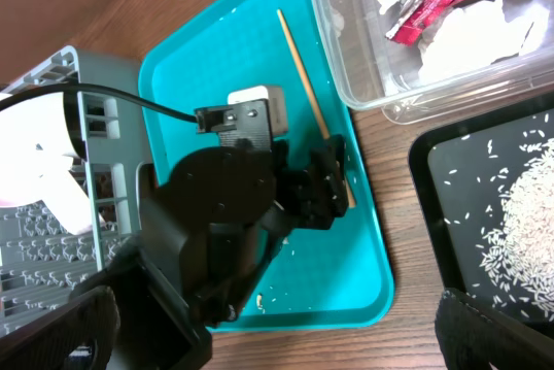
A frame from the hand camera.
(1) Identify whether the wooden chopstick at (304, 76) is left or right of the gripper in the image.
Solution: right
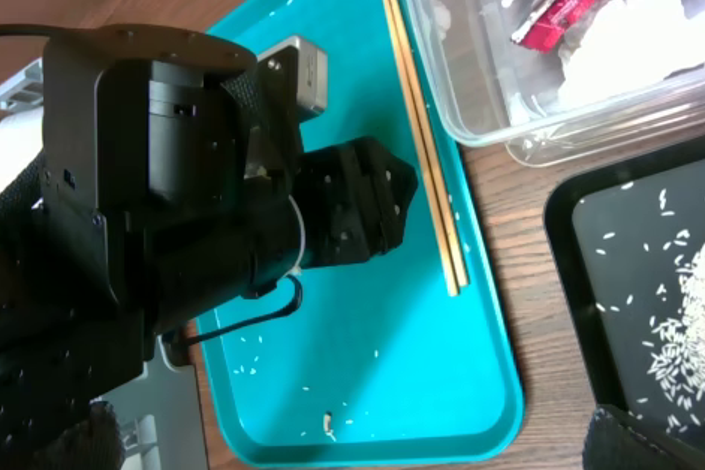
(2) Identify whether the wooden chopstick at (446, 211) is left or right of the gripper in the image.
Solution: right
